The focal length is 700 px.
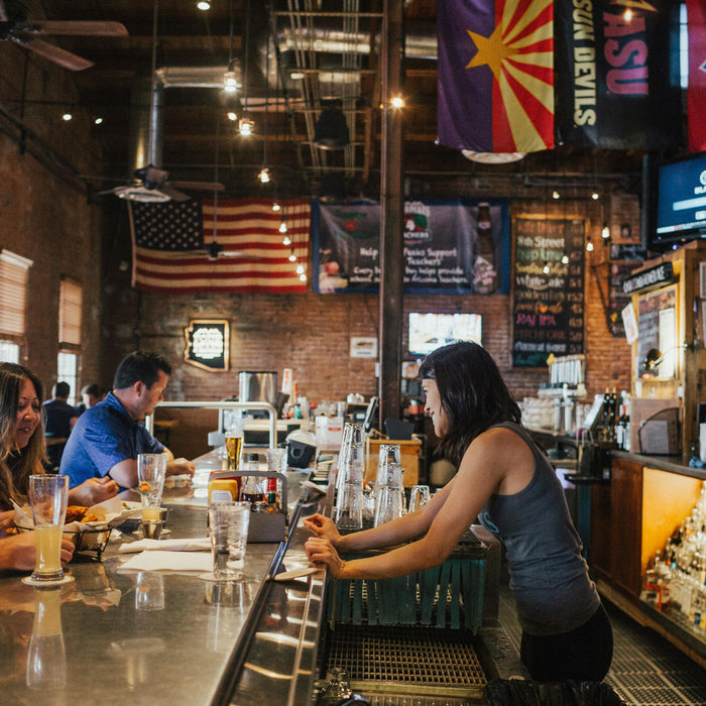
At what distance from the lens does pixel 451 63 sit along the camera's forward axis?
483cm

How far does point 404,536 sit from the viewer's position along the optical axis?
6.64 feet

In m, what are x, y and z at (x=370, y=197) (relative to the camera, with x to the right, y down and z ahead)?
(0.28, -2.48, 11.16)

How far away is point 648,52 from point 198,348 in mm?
8068

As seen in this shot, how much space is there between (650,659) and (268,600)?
322cm

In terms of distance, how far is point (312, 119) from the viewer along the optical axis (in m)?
9.30

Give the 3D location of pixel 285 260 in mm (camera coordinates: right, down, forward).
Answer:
(-1014, -1395, 10594)

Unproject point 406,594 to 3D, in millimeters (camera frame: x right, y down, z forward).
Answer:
(156, 699, 2029)

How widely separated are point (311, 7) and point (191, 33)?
211 cm

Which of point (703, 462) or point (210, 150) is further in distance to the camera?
point (210, 150)

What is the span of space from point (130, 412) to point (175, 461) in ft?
1.26

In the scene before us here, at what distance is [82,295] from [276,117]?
13.2 feet

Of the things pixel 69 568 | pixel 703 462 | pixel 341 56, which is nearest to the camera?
pixel 69 568

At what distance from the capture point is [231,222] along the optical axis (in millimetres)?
10609

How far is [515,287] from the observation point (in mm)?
11109

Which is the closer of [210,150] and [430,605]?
[430,605]

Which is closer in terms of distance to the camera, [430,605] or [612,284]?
[430,605]

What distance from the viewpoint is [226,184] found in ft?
37.1

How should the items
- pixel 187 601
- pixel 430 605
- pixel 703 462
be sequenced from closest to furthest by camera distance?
1. pixel 187 601
2. pixel 430 605
3. pixel 703 462

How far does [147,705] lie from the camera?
0.88 meters

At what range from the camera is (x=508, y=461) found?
185cm

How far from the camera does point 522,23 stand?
191 inches

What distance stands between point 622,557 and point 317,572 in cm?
367
